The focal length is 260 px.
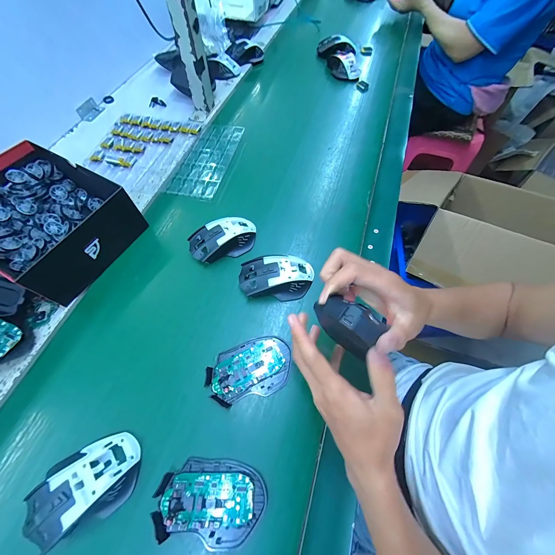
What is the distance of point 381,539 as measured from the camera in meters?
0.248

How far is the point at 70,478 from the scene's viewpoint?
0.266 meters

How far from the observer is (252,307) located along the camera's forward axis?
0.393m

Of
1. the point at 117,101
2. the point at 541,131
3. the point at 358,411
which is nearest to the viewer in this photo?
the point at 358,411

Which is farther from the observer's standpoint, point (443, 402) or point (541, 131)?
point (541, 131)

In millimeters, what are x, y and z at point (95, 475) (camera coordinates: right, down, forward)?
(-195, 212, 273)

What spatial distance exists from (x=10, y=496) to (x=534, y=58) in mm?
1932

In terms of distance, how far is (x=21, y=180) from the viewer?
1.453 ft

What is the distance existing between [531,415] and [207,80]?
0.780m

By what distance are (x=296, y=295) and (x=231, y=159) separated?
1.090 ft

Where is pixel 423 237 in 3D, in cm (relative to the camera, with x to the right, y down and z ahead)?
(37.2, -10.3, 65.0)

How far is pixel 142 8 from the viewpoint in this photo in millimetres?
629

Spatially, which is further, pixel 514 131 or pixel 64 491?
pixel 514 131

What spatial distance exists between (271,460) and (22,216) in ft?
1.811

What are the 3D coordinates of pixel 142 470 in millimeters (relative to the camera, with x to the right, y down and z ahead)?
(-156, 223, 295)

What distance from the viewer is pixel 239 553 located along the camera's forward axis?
26.4 cm

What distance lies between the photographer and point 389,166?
0.544 m

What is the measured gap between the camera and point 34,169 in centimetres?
45.5

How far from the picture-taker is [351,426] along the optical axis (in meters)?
0.229

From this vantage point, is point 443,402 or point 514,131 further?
point 514,131

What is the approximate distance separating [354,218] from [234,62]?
588 millimetres

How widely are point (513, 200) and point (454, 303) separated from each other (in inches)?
31.21

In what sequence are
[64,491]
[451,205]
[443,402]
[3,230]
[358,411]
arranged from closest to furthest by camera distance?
[358,411] → [64,491] → [443,402] → [3,230] → [451,205]
